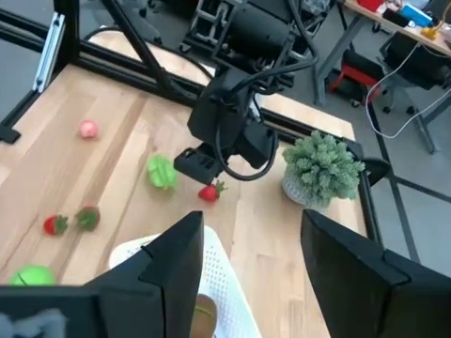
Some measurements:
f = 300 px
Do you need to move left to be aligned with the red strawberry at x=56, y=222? Yes.
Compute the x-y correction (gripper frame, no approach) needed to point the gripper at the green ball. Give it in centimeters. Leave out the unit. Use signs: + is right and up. (-23.8, -19.3)
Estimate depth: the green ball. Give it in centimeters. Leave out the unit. 36.7
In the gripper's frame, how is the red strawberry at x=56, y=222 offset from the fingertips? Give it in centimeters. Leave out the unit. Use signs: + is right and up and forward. (-24.8, -16.4, 28.2)
